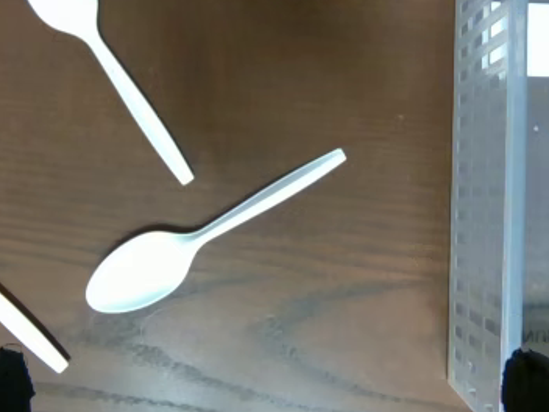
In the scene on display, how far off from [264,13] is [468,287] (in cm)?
19.6

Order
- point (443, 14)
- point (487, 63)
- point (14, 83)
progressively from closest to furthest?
point (487, 63) < point (14, 83) < point (443, 14)

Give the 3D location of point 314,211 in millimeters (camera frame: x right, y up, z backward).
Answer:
(23, -3, -303)

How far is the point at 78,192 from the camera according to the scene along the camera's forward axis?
29.1cm

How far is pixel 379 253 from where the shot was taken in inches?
12.09

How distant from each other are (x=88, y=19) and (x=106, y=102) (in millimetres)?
49

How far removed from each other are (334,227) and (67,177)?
0.16 metres

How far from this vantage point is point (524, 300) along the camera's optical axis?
31.4 centimetres

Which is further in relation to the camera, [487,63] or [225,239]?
[225,239]

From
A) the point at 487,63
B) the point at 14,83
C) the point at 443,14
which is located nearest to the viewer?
the point at 487,63

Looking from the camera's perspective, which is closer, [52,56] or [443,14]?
[52,56]

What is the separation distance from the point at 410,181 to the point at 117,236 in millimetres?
177

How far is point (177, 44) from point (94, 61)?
4.9 cm

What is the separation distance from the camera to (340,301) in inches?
12.02

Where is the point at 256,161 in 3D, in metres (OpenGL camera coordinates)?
(-0.011, 0.026, -0.300)

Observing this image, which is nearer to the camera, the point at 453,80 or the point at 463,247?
the point at 463,247

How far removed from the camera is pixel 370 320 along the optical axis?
12.08 inches

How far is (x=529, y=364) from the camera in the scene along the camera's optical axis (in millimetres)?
89

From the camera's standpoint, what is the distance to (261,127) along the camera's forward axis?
300 mm

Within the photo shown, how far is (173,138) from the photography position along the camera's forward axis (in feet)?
0.97

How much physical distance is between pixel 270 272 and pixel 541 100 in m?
0.20

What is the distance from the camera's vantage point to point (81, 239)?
29.2cm

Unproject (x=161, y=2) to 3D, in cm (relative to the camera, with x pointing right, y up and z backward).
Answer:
(-6.7, 12.0, -29.4)
